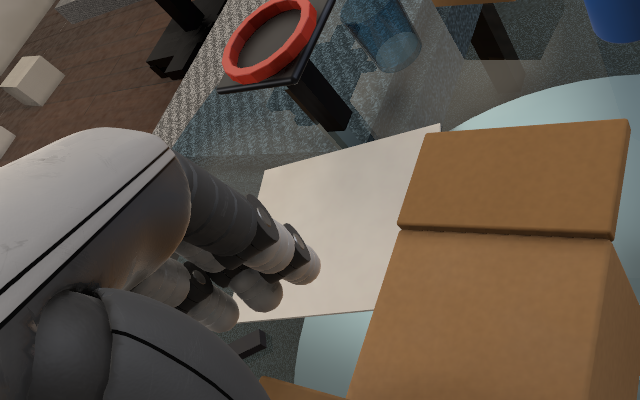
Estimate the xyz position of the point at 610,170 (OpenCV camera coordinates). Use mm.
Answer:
(159, -16, 319)

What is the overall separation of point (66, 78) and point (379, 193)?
3.466m

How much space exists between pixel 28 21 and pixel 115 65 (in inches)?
75.06

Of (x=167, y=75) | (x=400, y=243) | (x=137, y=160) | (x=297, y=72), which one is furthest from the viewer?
(x=167, y=75)

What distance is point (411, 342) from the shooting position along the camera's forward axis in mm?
336

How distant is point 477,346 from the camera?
31.3cm

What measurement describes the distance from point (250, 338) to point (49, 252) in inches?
18.15

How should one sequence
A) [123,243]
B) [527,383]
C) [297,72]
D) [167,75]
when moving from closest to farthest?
[123,243]
[527,383]
[297,72]
[167,75]

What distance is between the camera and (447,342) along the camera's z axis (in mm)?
323

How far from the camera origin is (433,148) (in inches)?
15.74

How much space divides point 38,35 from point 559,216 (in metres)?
4.877

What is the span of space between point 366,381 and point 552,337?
0.107m

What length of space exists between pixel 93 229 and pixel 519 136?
1.004 feet

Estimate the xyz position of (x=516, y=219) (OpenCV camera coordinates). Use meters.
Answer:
(0.113, 0.011, 0.335)

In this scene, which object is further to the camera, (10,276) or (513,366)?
(513,366)

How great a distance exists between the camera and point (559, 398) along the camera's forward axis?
0.276m

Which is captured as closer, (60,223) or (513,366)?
(60,223)

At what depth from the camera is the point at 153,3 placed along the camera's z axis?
340.0 cm

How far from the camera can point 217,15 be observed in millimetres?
2486

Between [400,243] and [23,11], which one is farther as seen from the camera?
[23,11]

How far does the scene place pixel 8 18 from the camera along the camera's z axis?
4.455 meters

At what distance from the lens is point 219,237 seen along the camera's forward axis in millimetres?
204

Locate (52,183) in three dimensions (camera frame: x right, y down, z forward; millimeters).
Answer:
(-53, -3, 115)
